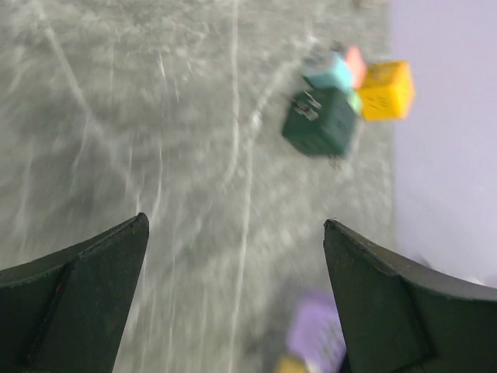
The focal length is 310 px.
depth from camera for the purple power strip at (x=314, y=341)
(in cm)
About 29.0 cm from the camera.

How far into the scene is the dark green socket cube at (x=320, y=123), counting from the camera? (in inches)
Somewhere near 11.7 in.

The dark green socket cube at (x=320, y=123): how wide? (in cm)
I'd say 7.3 cm.

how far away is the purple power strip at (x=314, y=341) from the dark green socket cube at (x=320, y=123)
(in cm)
About 21.0 cm.

